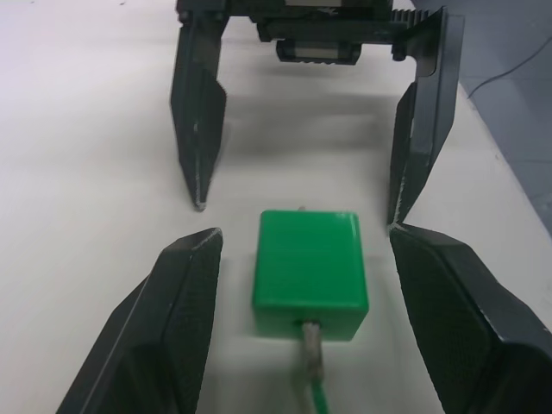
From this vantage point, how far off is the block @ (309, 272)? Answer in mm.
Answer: 86 millimetres from the camera.
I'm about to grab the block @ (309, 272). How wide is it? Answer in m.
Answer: About 0.027 metres, judging by the image.
